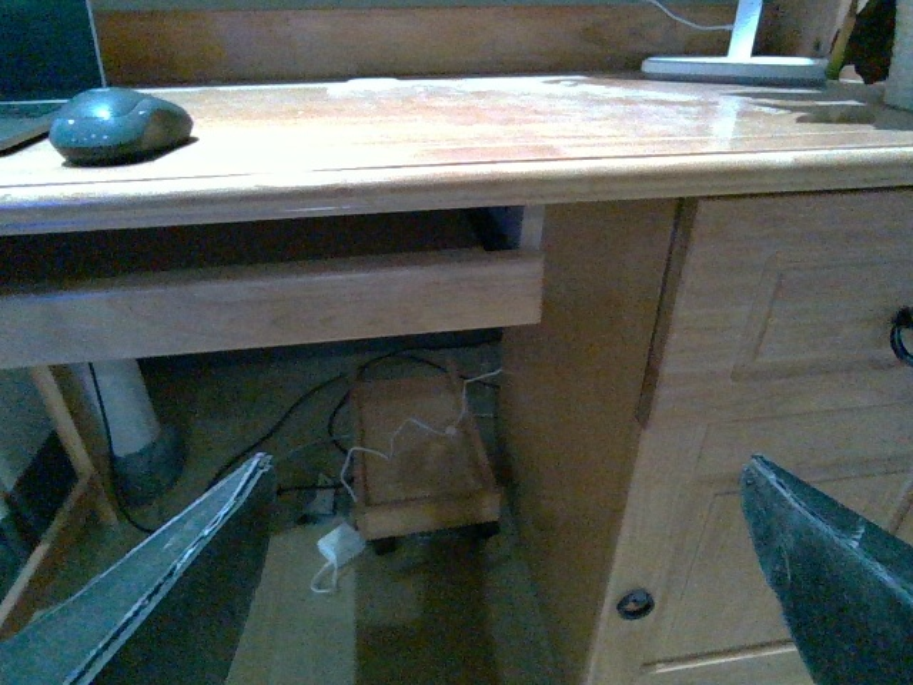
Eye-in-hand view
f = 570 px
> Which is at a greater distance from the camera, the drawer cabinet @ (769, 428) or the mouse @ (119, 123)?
drawer cabinet
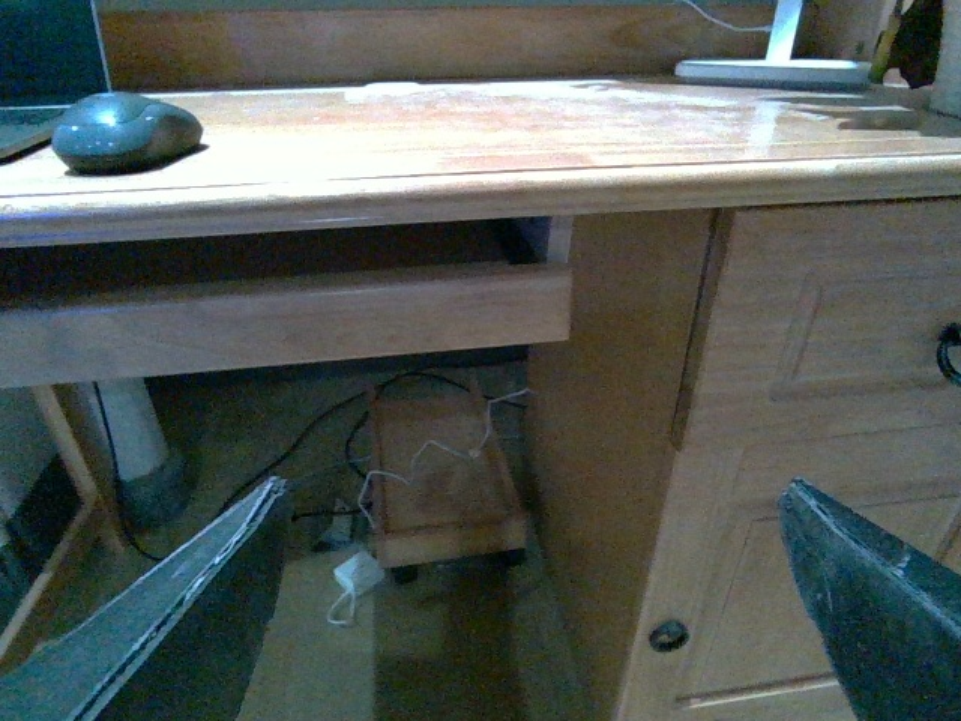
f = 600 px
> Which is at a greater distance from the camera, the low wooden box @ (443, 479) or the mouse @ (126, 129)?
low wooden box
